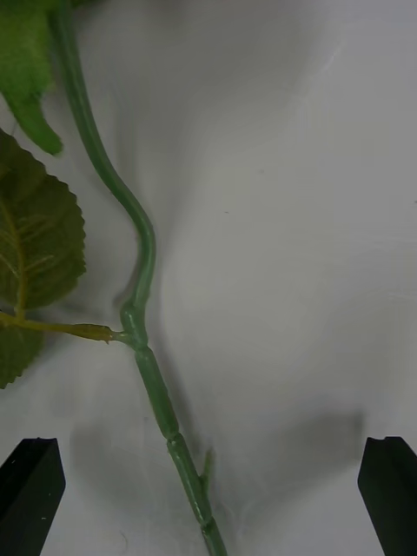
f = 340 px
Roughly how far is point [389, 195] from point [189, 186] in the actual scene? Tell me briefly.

Straight line: 5 centimetres.

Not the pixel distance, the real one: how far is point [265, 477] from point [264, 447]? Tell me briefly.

roughly 1 centimetre

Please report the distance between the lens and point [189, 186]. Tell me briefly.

Roughly 9 centimetres.

